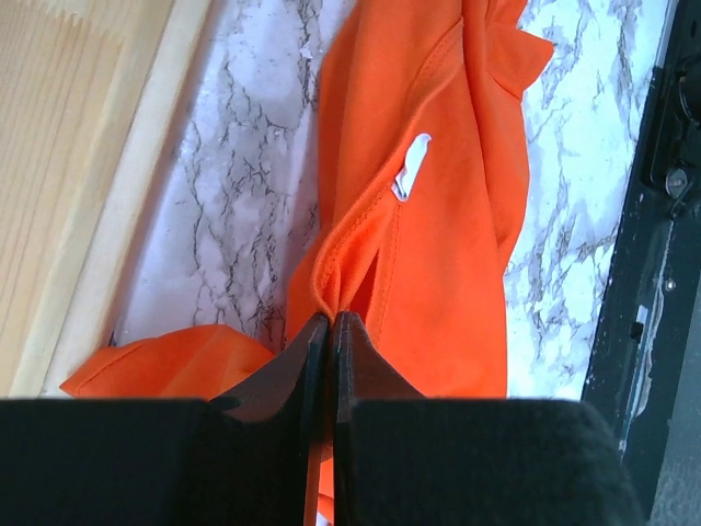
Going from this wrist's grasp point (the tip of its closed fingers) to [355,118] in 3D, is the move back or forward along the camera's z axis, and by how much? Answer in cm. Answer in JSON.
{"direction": "forward", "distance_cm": 2.7}

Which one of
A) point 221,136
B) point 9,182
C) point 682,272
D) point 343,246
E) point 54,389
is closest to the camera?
point 343,246

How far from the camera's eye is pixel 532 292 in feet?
1.151

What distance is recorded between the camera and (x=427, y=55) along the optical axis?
0.186 m

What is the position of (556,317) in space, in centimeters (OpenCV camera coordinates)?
(17.2, 4.1, 36.2)

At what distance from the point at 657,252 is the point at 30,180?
49.3 cm

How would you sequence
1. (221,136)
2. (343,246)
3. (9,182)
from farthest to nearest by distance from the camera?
1. (221,136)
2. (9,182)
3. (343,246)

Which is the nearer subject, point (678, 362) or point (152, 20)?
point (152, 20)

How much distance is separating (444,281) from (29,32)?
261 millimetres

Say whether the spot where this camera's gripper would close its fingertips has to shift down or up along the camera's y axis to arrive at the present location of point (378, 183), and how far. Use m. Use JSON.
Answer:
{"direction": "up", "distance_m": 0.050}

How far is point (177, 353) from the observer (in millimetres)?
202

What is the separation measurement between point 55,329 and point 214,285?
0.083 m

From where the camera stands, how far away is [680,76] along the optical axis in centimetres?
39.2

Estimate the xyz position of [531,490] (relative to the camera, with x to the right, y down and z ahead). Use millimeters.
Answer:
(12, 15, 29)

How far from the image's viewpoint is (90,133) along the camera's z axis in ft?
0.736

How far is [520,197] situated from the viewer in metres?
0.297

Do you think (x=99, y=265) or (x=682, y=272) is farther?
(x=682, y=272)

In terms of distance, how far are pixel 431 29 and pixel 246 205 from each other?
141 mm

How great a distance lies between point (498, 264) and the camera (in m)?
0.293

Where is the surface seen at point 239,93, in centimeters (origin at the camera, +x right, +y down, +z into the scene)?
(-6.9, -10.5, 25.7)

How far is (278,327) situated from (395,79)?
162mm

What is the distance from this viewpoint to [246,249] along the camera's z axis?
26.3 cm

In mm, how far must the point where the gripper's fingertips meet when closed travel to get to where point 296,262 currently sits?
132

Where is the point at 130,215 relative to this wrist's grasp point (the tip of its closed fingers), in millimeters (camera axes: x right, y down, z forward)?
(-93, -42, 42)

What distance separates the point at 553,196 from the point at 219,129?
10.49 inches

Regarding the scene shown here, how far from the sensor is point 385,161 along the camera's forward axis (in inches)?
6.62

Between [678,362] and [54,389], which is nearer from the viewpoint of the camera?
[54,389]
